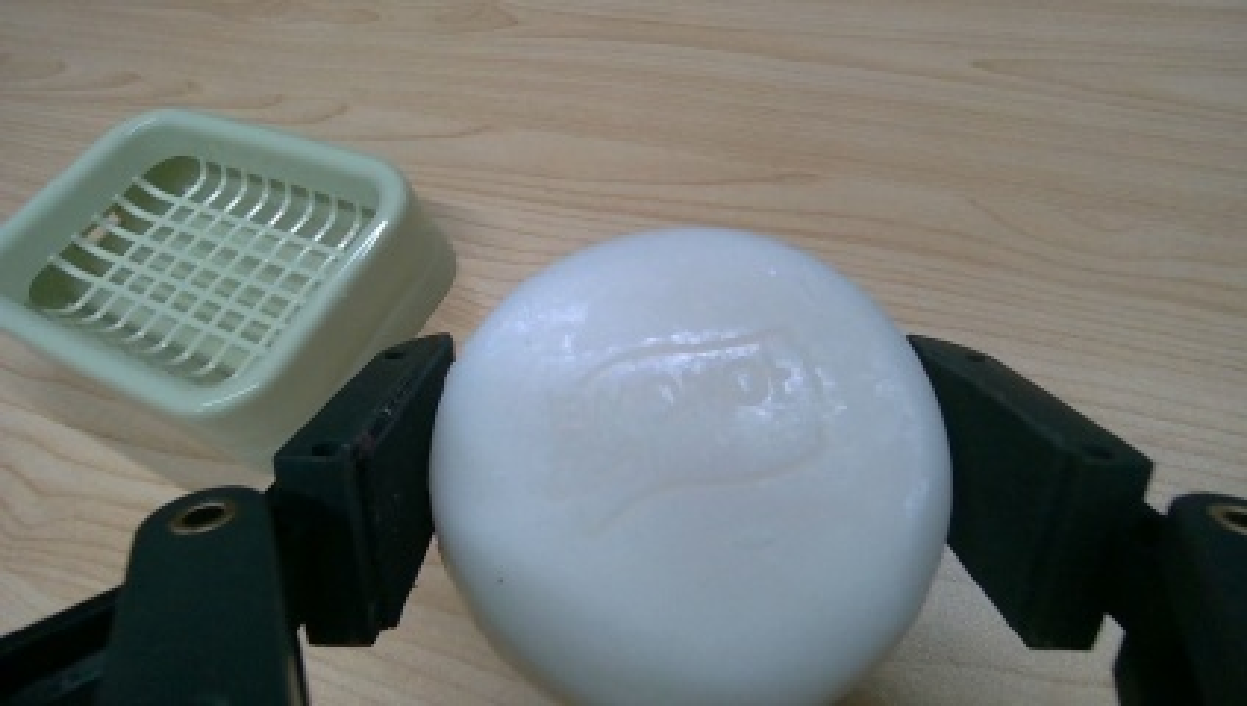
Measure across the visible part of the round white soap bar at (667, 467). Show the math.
Real size ≈ 6.0 cm
Edges: (433, 467), (948, 467)
Apparent size = 948 − 433 = 515 px
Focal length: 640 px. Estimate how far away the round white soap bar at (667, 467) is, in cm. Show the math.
Depth = focal length × real size / apparent size = 640 × 6.0 / 515 = 7.5 cm
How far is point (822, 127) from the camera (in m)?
0.204
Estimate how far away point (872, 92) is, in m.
0.209
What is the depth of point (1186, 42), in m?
0.201
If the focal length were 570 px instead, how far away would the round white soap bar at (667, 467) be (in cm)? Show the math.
Depth = focal length × real size / apparent size = 570 × 6.0 / 515 = 6.6 cm
